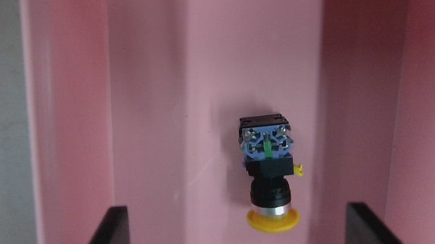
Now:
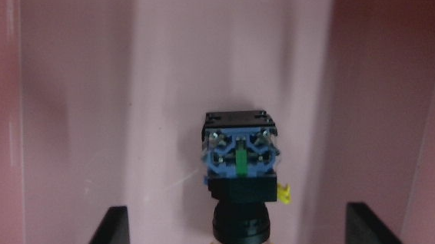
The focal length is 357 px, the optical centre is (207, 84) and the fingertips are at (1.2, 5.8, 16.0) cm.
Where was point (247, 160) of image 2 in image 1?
[271, 148]
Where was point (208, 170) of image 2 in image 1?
[245, 156]
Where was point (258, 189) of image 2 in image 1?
[280, 167]
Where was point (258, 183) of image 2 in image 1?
[280, 162]
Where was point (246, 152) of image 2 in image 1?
[270, 142]
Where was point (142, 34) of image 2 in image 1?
[192, 68]
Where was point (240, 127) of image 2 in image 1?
[265, 126]
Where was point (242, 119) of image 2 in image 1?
[266, 120]
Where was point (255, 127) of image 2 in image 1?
[275, 125]
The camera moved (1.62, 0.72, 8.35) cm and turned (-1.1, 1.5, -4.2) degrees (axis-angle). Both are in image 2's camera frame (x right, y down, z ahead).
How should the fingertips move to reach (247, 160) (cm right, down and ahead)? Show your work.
Same point in image 1: (271, 148)
Lens distortion: small
Corrected for the turn = (271, 148) rotated by (1.1, -1.5, 4.2) degrees = (257, 145)
Shift in y = 145 - 160 = -15 px
Pixels from centre = 145 - 84 = 61 px
Depth = (focal length * move down - pixels from centre * move ahead) / shift = (357 * 0.72 - 61 * 8.35) / (-15) = (257.04 - 509.35) / (-15) = -252.31 / (-15) = 16.8 cm
Right of the camera = (x - centre x) * depth / focal length = (247 - 207) * 16.8 / 357 = 1.9 cm
Down from the camera = (y - centre y) * depth / focal length = (160 - 84) * 16.8 / 357 = 3.6 cm
From the fingertips = (right, down, depth) - fingertips = (1.9, 3.6, 16.8) - (1.2, 5.8, 16.0) = (0.7, -2.2, 0.8) cm
Between the fingers? no
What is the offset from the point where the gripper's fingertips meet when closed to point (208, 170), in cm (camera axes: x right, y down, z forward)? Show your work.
Same point in image 1: (245, 156)
Lens distortion: small
Corrected for the turn = (245, 156) rotated by (1.1, -1.5, 4.2) degrees = (230, 151)
Shift in x = 230 - 208 = 22 px
Pixels from centre = 230 - 207 = 23 px
Depth = (focal length * move right - pixels from centre * move ahead) / shift = (357 * 1.62 - 23 * 8.35) / 22 = (578.34 - 192.05) / 22 = 386.29 / 22 = 17.6 cm
Right of the camera = (x - centre x) * depth / focal length = (208 - 207) * 17.6 / 357 = 0.0 cm
Down from the camera = (y - centre y) * depth / focal length = (170 - 84) * 17.6 / 357 = 4.2 cm
From the fingertips = (right, down, depth) - fingertips = (0.0, 4.2, 17.6) - (1.2, 5.8, 16.0) = (-1.2, -1.6, 1.6) cm
Between the fingers? no
